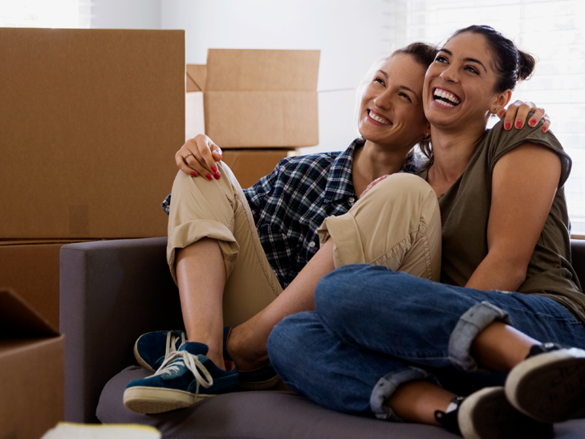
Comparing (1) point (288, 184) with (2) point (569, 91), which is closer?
(1) point (288, 184)

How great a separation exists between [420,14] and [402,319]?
1740mm

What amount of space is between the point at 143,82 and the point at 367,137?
1.63 feet

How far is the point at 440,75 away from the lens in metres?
1.29

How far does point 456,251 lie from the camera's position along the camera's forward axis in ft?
3.89

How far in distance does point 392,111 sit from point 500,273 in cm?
47

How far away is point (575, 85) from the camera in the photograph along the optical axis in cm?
210

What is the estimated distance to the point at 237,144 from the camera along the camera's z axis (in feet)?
6.71

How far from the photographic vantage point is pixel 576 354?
728mm

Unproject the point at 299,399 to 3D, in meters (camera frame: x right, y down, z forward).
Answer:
(0.01, 0.27, 1.00)

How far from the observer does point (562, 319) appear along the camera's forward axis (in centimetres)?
101

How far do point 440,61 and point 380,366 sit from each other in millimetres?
662

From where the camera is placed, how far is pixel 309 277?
3.67ft

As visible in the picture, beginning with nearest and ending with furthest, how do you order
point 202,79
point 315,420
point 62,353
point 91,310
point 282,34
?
point 62,353 < point 315,420 < point 91,310 < point 202,79 < point 282,34

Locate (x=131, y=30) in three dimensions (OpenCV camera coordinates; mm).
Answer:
(-350, -411, 1430)

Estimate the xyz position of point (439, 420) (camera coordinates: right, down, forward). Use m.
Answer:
(0.19, 0.25, 0.85)

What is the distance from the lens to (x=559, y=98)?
2133mm

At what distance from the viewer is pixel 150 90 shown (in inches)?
56.1

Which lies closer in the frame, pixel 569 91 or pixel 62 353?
pixel 62 353

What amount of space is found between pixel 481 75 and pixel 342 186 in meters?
0.35

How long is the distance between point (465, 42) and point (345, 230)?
0.47 m

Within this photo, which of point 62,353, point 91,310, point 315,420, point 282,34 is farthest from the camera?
point 282,34

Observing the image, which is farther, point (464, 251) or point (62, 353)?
point (464, 251)
